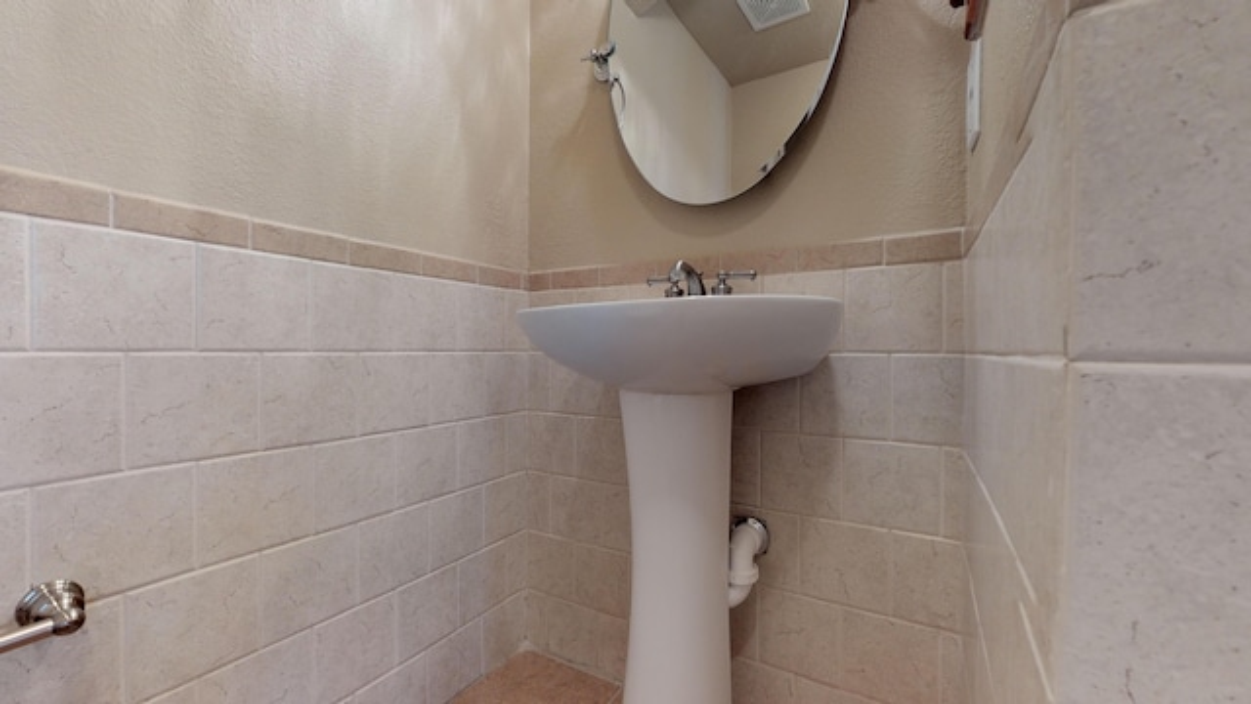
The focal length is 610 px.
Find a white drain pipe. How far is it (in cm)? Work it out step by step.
Position in the image: (745, 556)
Opposite edges: (733, 607), (751, 517)
Size in the image = √((751 − 733)² + (607 − 517)²) = 92 px
True size ≈ 17.5 cm
Distance from the camera = focal length × true size ÷ size in the image = 610 × 17.5 ÷ 92 = 116.0 cm
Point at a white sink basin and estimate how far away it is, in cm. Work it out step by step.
Position in the image: (687, 339)
Opposite edges: (530, 339), (835, 331)
Size in the image = √((835 − 530)² + (339 − 331)²) = 305 px
True size ≈ 46.0 cm
Distance from the camera = focal length × true size ÷ size in the image = 610 × 46.0 ÷ 305 = 92.0 cm
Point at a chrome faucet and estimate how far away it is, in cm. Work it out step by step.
Position in the image: (696, 280)
Opposite edges: (647, 280), (755, 276)
Size in the image = √((755 − 647)² + (280 − 276)²) = 108 px
True size ≈ 21.3 cm
Distance from the camera = focal length × true size ÷ size in the image = 610 × 21.3 ÷ 108 = 120.3 cm
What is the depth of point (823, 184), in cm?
117.6
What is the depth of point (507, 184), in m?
1.480
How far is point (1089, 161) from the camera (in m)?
0.416
